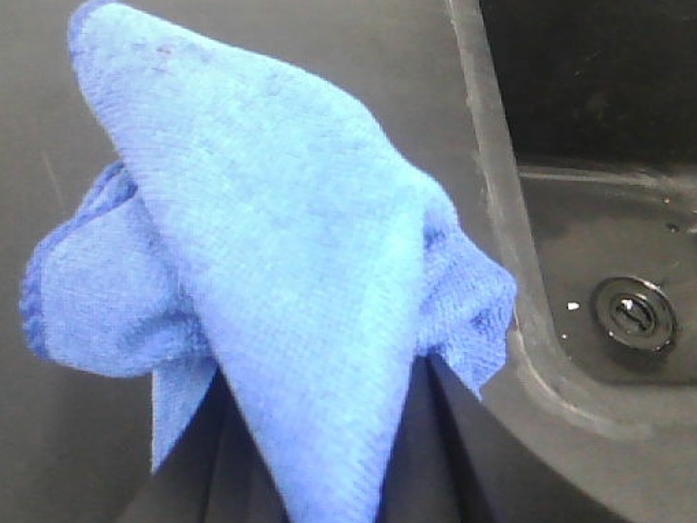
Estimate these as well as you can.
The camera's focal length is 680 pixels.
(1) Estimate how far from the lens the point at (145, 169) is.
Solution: approximately 11.4 centimeters
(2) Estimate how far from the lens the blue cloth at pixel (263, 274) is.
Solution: approximately 10.8 centimeters
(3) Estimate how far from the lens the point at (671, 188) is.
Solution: approximately 85.5 centimeters
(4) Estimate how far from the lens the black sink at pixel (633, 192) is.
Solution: approximately 84.9 centimeters
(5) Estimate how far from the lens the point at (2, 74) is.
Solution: approximately 44.1 centimeters
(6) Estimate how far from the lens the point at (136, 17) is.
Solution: approximately 13.9 centimeters
